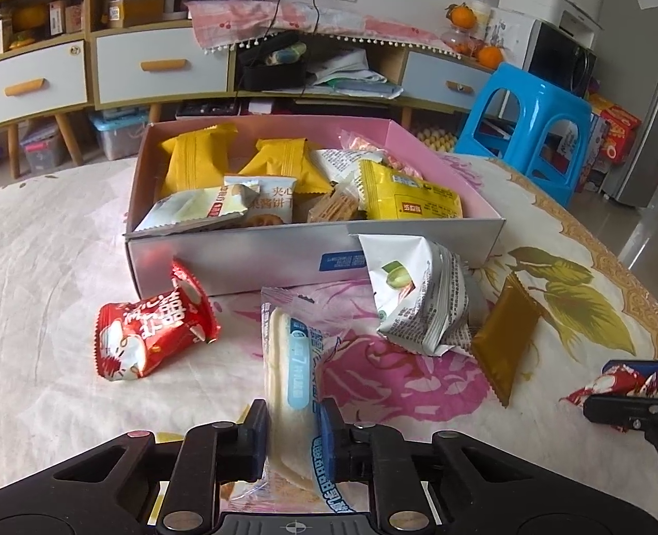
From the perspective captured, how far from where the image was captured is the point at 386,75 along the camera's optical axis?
47.19 inches

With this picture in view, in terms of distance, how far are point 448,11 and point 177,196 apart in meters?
1.555

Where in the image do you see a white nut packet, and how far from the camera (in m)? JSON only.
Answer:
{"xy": [422, 298], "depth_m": 0.187}

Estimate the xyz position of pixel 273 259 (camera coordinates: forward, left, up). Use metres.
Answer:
(0.221, 0.032, 0.004)

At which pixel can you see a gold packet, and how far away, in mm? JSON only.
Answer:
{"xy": [507, 345], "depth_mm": 214}

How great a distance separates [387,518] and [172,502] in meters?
0.040

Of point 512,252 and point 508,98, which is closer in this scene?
point 512,252

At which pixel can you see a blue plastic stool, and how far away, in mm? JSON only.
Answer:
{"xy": [530, 128], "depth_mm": 989}

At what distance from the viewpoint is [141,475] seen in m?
0.071

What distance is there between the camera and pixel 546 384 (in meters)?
0.213

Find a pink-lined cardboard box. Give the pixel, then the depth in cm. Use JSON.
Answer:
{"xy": [318, 262], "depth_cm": 23.2}

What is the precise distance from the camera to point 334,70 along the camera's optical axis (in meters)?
1.104

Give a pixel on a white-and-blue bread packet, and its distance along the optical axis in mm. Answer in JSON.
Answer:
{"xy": [292, 371], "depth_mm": 137}

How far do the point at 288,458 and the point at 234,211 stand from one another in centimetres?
12.4

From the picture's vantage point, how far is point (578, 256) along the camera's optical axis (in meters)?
0.357

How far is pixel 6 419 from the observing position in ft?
0.442

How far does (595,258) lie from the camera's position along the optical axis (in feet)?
1.206

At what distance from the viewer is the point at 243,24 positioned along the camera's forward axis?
0.888 metres

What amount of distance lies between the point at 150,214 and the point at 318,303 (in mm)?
112

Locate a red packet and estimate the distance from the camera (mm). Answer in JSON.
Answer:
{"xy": [153, 335], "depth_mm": 174}

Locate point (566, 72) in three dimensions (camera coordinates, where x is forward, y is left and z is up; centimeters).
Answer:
(128.2, -103.4, 87.1)

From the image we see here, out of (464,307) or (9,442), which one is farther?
(464,307)

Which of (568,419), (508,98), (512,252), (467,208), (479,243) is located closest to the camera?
(568,419)
